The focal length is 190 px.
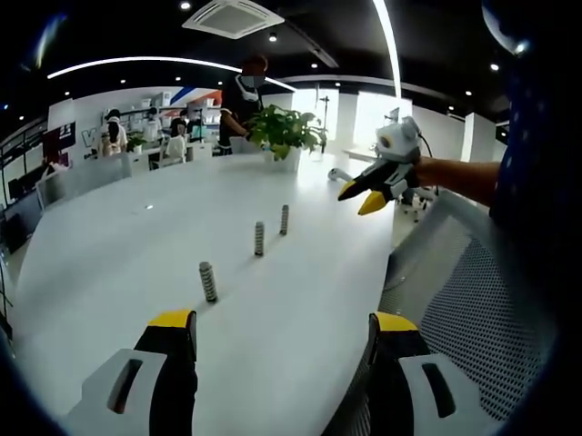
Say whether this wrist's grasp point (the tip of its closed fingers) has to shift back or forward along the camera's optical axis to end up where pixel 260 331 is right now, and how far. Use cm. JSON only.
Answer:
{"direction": "forward", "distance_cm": 7.3}

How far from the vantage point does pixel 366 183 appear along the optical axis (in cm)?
33.3

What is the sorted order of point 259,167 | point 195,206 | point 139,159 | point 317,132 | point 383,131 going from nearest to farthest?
point 383,131
point 195,206
point 317,132
point 259,167
point 139,159

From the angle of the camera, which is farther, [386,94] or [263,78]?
[386,94]

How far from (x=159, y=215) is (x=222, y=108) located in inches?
51.74

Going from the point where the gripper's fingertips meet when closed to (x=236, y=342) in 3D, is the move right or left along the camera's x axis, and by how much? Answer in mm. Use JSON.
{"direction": "left", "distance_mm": 57}

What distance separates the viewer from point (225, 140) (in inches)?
57.27

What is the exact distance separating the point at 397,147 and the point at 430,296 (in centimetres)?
24.1

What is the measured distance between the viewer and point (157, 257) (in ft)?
0.89

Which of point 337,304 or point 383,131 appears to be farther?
point 383,131

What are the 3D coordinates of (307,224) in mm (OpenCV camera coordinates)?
(44, 0, 430)

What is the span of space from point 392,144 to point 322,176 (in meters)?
0.62

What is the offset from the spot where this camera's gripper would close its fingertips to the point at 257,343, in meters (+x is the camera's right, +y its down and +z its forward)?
(-0.035, 0.067, 0.058)

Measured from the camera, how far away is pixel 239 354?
0.16 meters

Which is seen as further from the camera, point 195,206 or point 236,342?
point 195,206

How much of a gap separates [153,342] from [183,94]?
6036mm

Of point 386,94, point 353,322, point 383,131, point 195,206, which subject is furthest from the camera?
point 386,94

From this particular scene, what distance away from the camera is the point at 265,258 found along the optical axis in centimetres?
30.8

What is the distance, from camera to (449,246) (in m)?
0.20

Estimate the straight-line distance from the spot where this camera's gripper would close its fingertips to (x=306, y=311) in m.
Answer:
0.12

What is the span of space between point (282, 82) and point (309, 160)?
5542mm

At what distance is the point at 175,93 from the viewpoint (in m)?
3.71

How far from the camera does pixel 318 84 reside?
4.78 m

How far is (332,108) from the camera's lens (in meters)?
4.88

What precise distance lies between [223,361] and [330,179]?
0.84 metres

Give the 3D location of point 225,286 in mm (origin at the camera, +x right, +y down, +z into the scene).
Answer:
(-85, 84, 244)

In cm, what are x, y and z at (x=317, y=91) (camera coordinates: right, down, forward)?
(92.2, -413.6, 486.0)
